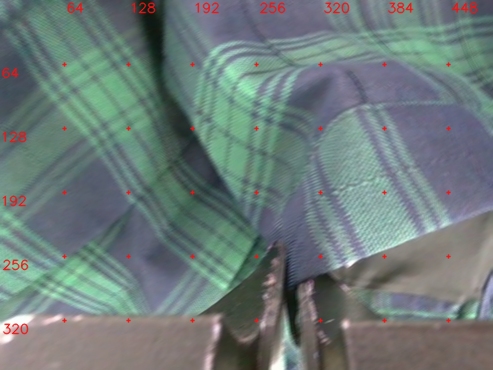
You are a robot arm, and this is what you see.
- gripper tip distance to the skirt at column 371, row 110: 61 mm.
